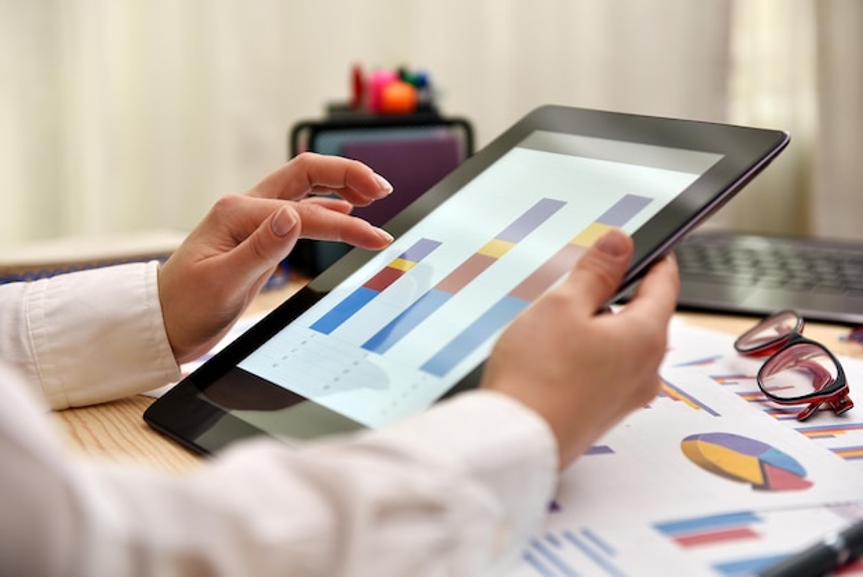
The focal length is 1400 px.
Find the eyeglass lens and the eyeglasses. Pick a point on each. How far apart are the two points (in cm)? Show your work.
Eyeglass lens: pixel (798, 372), depth ≈ 77.0 cm
Eyeglasses: pixel (796, 366), depth ≈ 76.7 cm
Gap across the image ≈ 0.4 cm
Depth gap = 77.0 - 76.7 = 0.3 cm
Straight-line distance = √(gap across the image² + depth gap²) = √(0.4² + 0.3²) = 0.5 cm
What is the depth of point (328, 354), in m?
0.686
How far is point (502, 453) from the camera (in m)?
0.550
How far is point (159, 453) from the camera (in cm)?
66.8
